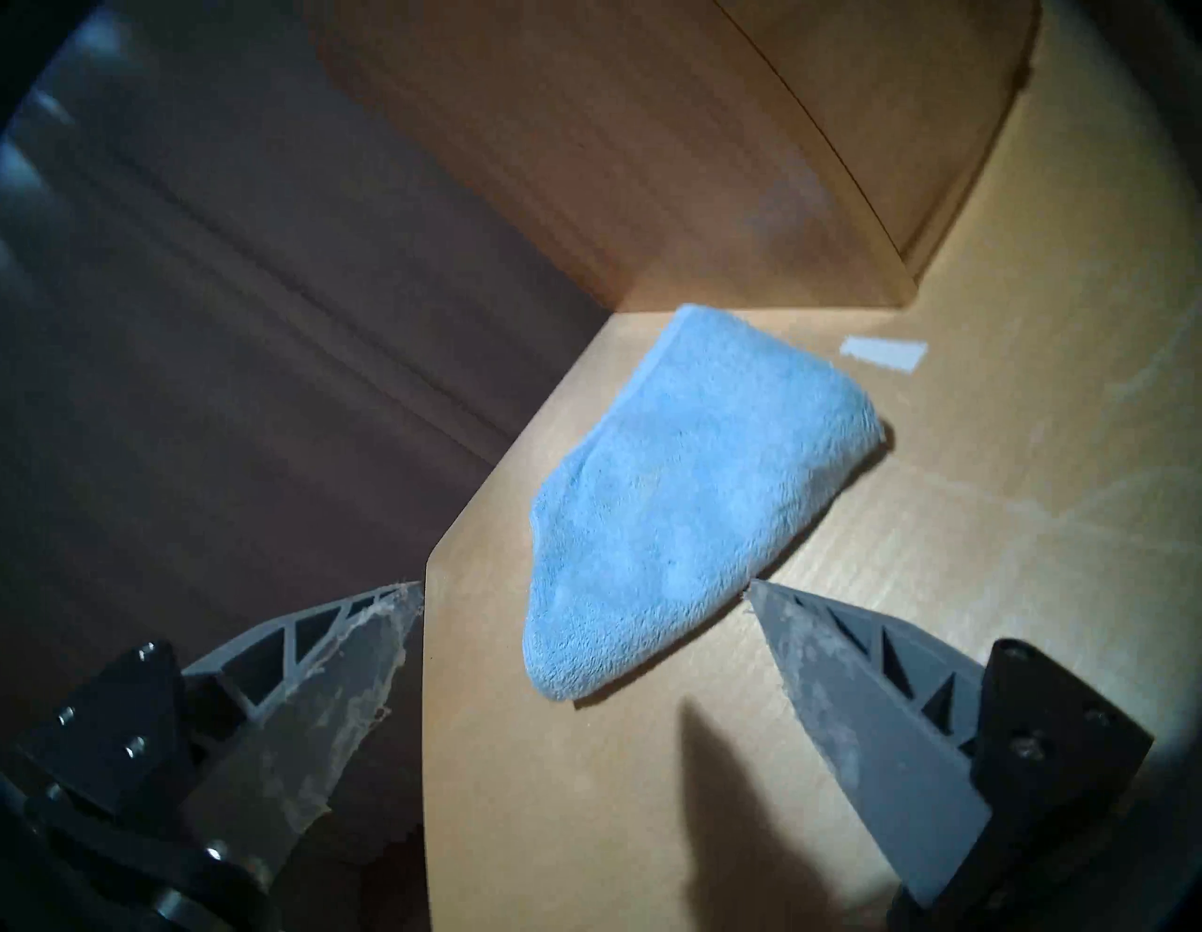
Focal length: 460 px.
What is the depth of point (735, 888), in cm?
11.7
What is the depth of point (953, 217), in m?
0.195
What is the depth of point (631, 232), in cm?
30.7
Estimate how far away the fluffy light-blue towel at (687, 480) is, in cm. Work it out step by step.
Real span: about 19.4 cm
Edges: (525, 663), (802, 351)
Span in the image = sqrt((802 - 525)^2 + (663 - 351)^2) = 417 px
Depth = focal length * real span / span in the image = 460 * 19.4 / 417 = 21.4 cm
